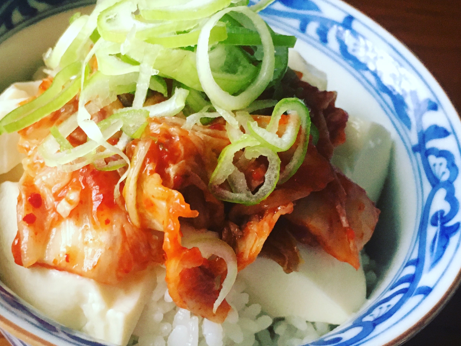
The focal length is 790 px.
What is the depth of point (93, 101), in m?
0.196
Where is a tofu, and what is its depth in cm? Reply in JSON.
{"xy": [64, 285], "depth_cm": 18.8}
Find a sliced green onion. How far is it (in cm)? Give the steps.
Location: (206, 67)
Endpoints: (227, 109), (243, 6)
Span in pixels = sqrt((243 - 227)**2 + (109 - 6)**2) = 104 px
Real span ~ 2.5 cm
Distance = focal length * real span / span in pixels = 790 * 2.5 / 104 = 19.0 cm
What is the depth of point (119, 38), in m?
0.192
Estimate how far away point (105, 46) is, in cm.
19.6
